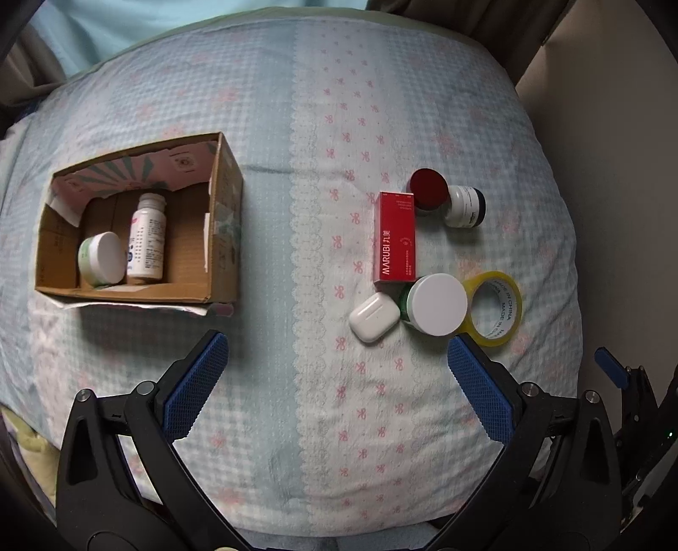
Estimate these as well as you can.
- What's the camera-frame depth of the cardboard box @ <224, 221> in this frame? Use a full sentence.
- The cardboard box @ <224, 221> sits 9.9 in from the camera.
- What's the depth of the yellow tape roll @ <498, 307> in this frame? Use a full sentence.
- The yellow tape roll @ <498, 307> sits 12.8 in from the camera.
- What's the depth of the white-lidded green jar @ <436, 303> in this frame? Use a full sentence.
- The white-lidded green jar @ <436, 303> sits 10.7 in from the camera.
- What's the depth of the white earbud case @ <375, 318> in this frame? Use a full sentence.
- The white earbud case @ <375, 318> sits 11.9 in from the camera.
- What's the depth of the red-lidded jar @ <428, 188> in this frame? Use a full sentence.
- The red-lidded jar @ <428, 188> sits 12.4 in from the camera.
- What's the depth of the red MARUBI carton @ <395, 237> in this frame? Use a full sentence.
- The red MARUBI carton @ <395, 237> sits 11.7 in from the camera.
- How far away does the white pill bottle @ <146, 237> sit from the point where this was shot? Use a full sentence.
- Measured from the camera, the white pill bottle @ <146, 237> is 10.3 in away.
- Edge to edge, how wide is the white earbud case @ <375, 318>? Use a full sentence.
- The white earbud case @ <375, 318> is roughly 2.4 in across.
